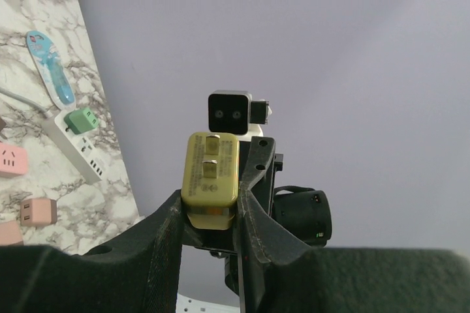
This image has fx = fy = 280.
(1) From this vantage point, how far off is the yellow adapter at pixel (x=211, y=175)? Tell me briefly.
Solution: 5.3in, roughly.
